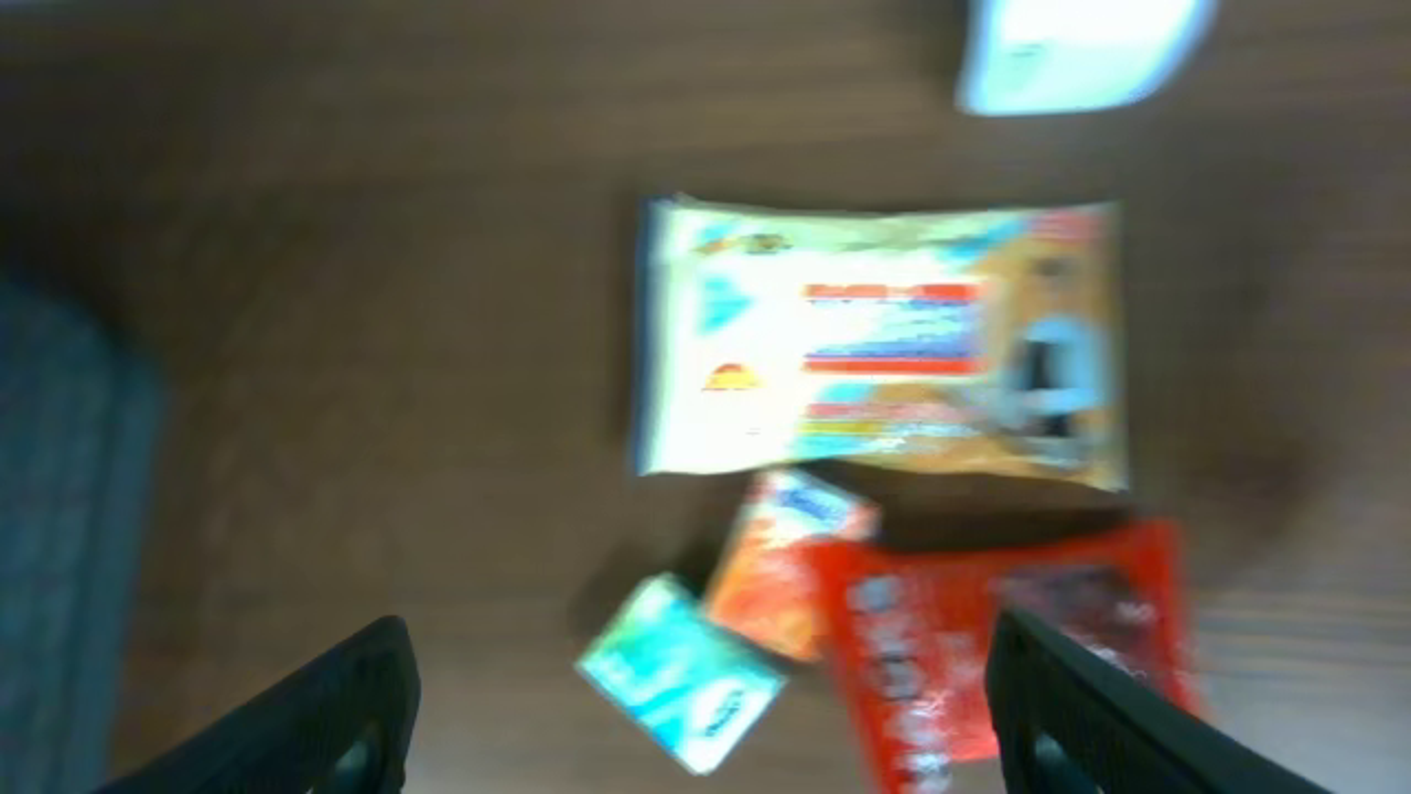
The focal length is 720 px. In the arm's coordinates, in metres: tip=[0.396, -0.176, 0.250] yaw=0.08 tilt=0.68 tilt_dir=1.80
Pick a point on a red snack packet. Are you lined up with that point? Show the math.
Red snack packet: at (909, 605)
Going straight down, the gripper lands at: (762, 582)
Error right in the image ≈ 0.061 m
Error up in the image ≈ -0.009 m
Image right, in the arm's axes = (cos(yaw), sin(yaw)) = (cos(0.08), sin(0.08)) = (0.997, 0.080)
Image up, in the arm's axes = (-sin(yaw), cos(yaw)) = (-0.080, 0.997)
Move = error right · image right + error up · image up = 0.061 · (0.997, 0.080) + (-0.009) · (-0.080, 0.997) = (0.062, -0.004) m
Target = tip + move = (0.396, -0.176) + (0.062, -0.004) = (0.458, -0.180) m
Length of the move = √(0.062² + (-0.004)²) = 0.062 m
Lined up (within 0.02 m)? 0.062 ≥ 0.02, so no
